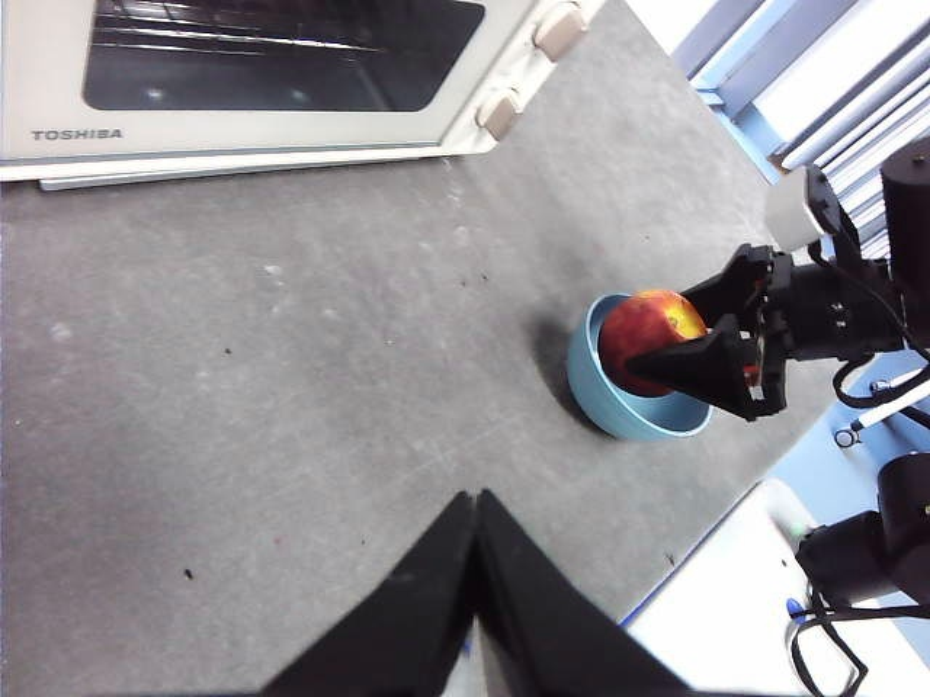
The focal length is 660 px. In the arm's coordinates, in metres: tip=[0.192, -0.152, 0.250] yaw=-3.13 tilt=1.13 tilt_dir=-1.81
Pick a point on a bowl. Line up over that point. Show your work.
Bowl: at (616, 408)
Going straight down, the gripper lands: below the image
Error right in the image ≈ 0.202 m
Error up in the image ≈ 0.204 m
Image right, in the arm's axes = (cos(yaw), sin(yaw)) = (cos(-3.13), sin(-3.13)) = (-1.000, -0.012)
Image up, in the arm's axes = (-sin(yaw), cos(yaw)) = (0.012, -1.000)
Move = error right × image right + error up × image up = 0.202 × (-1.000, -0.012) + 0.204 × (0.012, -1.000) = (-0.200, -0.206) m
Target = tip + move = (0.192, -0.152) + (-0.200, -0.206) = (-0.008, -0.358) m
Distance to move = √((-0.200)² + (-0.206)²) = 0.287 m
Lined up already (within 0.02 m)? 0.287 ≥ 0.02, so no
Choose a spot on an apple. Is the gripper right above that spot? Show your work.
Apple: at (650, 325)
Going straight down, the gripper lands: below the image
Error right in the image ≈ 0.213 m
Error up in the image ≈ 0.256 m
Image right, in the arm's axes = (cos(yaw), sin(yaw)) = (cos(-3.13), sin(-3.13)) = (-1.000, -0.012)
Image up, in the arm's axes = (-sin(yaw), cos(yaw)) = (0.012, -1.000)
Move = error right × image right + error up × image up = 0.213 × (-1.000, -0.012) + 0.256 × (0.012, -1.000) = (-0.210, -0.259) m
Target = tip + move = (0.192, -0.152) + (-0.210, -0.259) = (-0.018, -0.411) m
Distance to move = √((-0.210)² + (-0.259)²) = 0.333 m
Lined up (within 0.02 m)? 0.333 ≥ 0.02, so no
